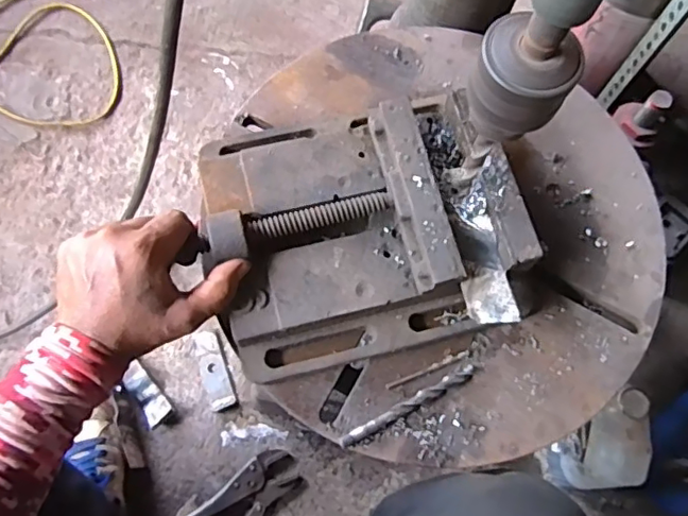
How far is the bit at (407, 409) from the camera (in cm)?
46.2
